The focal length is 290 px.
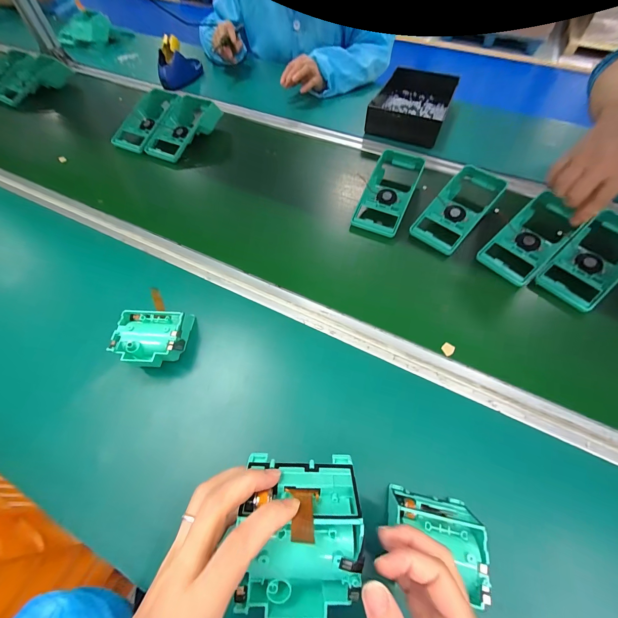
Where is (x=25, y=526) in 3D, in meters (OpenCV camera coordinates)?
(-0.309, 0.237, 0.317)

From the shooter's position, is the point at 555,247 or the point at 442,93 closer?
the point at 555,247

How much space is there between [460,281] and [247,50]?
3.137ft

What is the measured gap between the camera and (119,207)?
1353 millimetres

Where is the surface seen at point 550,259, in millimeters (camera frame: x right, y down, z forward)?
(363, -75, 437)

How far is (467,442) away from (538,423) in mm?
363

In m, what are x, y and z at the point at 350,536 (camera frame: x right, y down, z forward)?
(0.025, 0.137, 0.175)

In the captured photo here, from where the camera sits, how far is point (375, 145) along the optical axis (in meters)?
0.651

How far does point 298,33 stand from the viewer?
0.845 meters

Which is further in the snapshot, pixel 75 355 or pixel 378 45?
pixel 378 45

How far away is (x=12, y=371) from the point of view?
17.14 inches

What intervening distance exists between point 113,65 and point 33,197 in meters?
0.628

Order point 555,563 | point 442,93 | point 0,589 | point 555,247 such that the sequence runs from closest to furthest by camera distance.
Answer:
point 0,589 → point 555,247 → point 555,563 → point 442,93

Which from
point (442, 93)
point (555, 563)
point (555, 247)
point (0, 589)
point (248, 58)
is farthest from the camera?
point (248, 58)

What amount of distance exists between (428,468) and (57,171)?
156.5 centimetres

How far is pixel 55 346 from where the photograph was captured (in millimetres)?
514

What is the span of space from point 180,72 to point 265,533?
1013 mm

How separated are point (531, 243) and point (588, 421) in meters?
0.268

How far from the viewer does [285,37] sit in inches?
33.85

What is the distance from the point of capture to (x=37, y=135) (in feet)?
3.177

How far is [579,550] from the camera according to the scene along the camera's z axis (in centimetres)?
48.0

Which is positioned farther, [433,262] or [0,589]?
[433,262]

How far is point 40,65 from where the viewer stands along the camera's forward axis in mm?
780
